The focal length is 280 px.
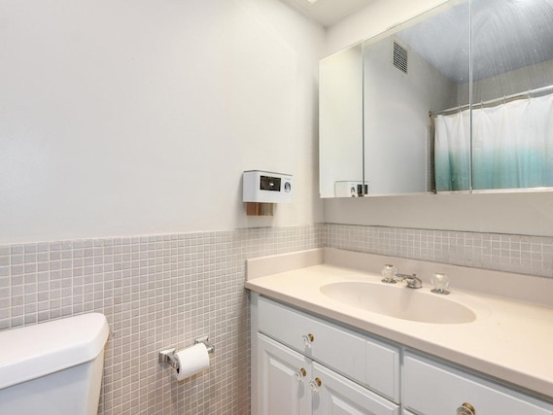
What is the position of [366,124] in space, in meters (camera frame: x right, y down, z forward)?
(0.47, -0.43, 1.47)

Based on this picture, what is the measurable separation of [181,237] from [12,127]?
0.62 meters

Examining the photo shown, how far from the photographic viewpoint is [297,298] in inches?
42.3

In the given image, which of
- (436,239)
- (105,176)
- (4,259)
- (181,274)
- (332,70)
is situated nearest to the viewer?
(4,259)

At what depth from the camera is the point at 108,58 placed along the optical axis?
3.06ft

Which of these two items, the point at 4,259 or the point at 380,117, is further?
the point at 380,117

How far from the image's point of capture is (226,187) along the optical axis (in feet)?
4.13

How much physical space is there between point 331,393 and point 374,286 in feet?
1.69

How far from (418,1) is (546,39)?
0.61 meters

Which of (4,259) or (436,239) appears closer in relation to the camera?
(4,259)

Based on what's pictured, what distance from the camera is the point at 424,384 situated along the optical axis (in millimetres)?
769

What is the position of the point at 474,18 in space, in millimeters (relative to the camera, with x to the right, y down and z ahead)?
(773, -738, 1129)

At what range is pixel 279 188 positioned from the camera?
1.35m

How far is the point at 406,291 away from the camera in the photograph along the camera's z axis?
1.23 m

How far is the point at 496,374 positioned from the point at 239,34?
59.6 inches

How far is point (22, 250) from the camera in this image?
2.58 feet

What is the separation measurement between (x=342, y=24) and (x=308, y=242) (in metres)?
1.32

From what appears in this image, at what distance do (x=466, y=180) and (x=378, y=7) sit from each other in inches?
41.6

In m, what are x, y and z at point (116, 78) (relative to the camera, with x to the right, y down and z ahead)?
(-0.56, -0.45, 0.95)

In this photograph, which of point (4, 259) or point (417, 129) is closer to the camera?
point (4, 259)

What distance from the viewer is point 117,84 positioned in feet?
3.13

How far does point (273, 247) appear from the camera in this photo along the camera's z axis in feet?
4.77

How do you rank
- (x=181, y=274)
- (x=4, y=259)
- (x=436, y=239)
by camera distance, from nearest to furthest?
(x=4, y=259)
(x=181, y=274)
(x=436, y=239)
